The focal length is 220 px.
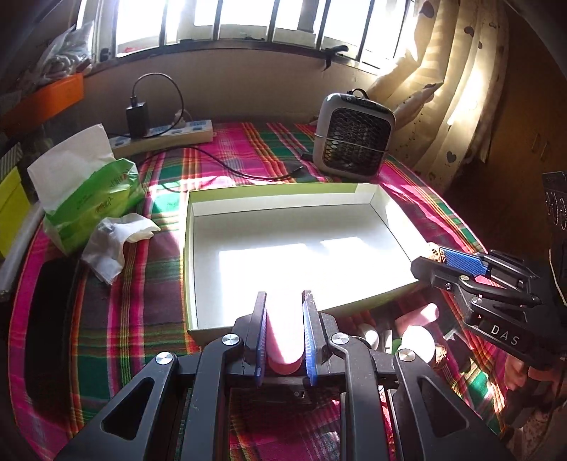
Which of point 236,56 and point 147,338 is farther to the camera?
point 236,56

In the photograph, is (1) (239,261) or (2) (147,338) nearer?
(2) (147,338)

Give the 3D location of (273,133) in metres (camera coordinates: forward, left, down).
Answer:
(0.443, 0.021, -0.238)

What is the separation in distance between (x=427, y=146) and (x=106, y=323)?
3.026 ft

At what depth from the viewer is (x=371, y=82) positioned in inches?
20.49

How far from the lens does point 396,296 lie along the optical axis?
7.15 inches

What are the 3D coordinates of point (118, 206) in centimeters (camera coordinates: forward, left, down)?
(19.6, 18.8, -3.9)

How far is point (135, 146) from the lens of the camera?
317 mm

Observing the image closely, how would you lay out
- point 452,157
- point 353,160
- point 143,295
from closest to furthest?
point 143,295, point 353,160, point 452,157

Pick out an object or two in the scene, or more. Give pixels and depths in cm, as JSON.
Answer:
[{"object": "flat pink stick", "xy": [283, 340], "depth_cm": 9.4}, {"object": "crumpled tissue", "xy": [113, 241], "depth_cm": 16.6}, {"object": "shallow white box", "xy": [198, 209], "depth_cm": 22.5}]

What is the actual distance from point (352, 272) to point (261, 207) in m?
0.124

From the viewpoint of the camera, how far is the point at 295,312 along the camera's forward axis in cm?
10.6

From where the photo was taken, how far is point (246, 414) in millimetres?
115

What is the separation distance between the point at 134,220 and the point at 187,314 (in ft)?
0.474

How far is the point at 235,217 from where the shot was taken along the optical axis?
0.238 meters

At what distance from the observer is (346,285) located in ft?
0.649

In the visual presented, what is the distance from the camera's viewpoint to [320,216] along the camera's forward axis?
26.0 centimetres

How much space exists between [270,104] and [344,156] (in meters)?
0.341
